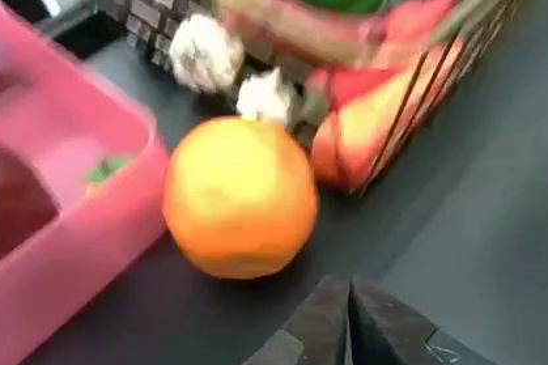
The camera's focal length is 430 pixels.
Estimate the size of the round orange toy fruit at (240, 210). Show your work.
True size ~ 7.0 cm
Endpoints: (240, 118), (240, 278)
Size in pixels = 278 - 118 = 160 px
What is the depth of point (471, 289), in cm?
21.6
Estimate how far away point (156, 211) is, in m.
0.214
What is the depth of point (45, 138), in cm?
27.1
